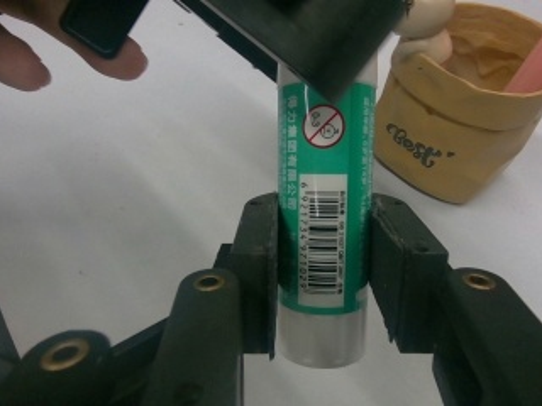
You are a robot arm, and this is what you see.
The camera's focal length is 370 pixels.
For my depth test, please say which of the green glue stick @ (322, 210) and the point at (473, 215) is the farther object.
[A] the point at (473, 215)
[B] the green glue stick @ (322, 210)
A

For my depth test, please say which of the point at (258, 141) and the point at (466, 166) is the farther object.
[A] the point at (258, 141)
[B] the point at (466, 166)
A

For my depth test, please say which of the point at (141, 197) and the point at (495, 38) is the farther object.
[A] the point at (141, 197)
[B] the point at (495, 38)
A

